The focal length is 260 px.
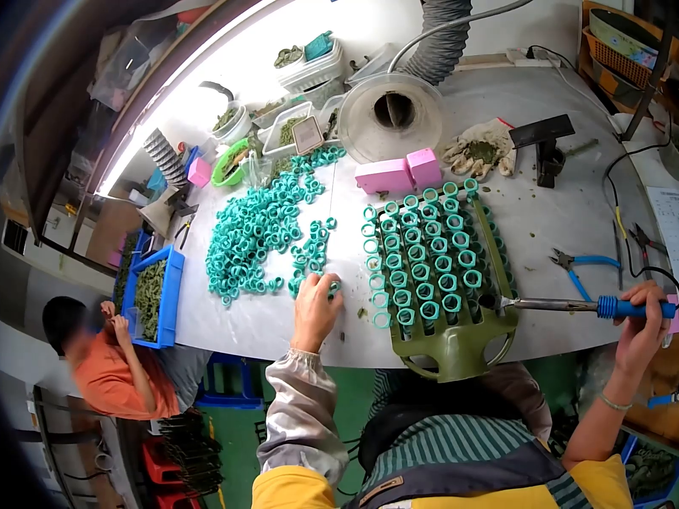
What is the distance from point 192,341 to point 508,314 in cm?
83.7

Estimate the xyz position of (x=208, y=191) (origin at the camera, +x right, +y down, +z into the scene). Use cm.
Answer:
(-56.3, -26.5, 98.7)

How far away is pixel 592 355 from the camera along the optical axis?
545 millimetres

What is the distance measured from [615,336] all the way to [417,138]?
571 millimetres

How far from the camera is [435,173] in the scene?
0.48 metres

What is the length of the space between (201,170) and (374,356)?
1003 millimetres

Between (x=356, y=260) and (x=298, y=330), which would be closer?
(x=298, y=330)

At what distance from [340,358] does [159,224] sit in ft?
2.96

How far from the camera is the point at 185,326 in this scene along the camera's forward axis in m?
0.76

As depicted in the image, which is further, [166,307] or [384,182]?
[166,307]

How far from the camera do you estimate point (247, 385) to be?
1.22 meters

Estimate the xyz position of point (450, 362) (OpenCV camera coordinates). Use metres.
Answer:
(0.152, 0.152, 0.320)

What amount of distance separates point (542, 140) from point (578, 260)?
9.53 inches

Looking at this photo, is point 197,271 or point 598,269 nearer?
point 598,269

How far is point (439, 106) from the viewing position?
415mm

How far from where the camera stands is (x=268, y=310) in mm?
596

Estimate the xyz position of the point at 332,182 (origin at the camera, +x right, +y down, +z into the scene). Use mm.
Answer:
(-20, -181, 645)

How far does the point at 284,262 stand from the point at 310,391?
33.5 cm

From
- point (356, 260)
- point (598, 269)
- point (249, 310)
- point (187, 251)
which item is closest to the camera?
point (598, 269)

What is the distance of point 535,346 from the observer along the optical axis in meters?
0.31

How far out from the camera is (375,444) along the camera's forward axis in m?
0.37

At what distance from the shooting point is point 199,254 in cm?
83.0

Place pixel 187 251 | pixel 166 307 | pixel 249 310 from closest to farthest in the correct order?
pixel 249 310 < pixel 166 307 < pixel 187 251
